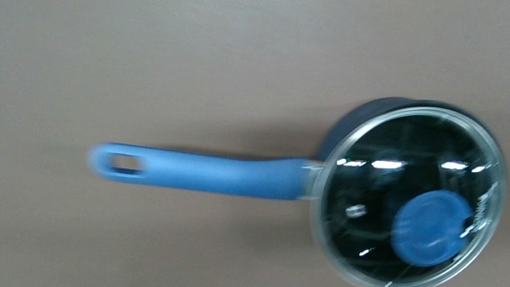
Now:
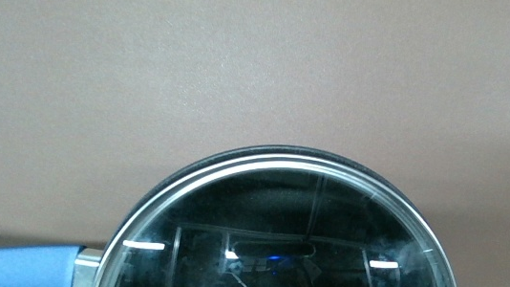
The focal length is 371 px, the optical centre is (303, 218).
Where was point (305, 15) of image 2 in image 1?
out of view
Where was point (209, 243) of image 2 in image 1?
[382, 150]
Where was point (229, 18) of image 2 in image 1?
[367, 3]
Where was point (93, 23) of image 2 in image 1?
[280, 10]
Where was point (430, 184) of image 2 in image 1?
[487, 111]
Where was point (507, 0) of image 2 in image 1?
out of view
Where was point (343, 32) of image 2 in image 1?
[440, 9]
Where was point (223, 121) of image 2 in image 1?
[359, 73]
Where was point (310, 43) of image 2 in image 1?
[418, 18]
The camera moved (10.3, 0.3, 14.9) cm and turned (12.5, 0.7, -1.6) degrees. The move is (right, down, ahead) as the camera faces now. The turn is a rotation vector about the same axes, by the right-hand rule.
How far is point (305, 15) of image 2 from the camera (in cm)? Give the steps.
Same point in image 1: out of view, so can't triangulate
Depth by eye ≈ 22.5 cm
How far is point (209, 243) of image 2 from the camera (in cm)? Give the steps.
Same point in image 1: (382, 150)
Lens distortion: small
Without the rotation = (382, 150) rotated by (-12.5, -0.7, 1.6) degrees = (377, 234)
Shift in x = 377 - 209 = 168 px
Pixels from centre = 377 - 303 = 74 px
Depth = (focal length × move right - pixels from centre × move ahead) / shift = (371 × 10.3 - 74 × 14.9) / 168 = (3821.3 - 1102.6) / 168 = 2718.7 / 168 = 16.2 cm
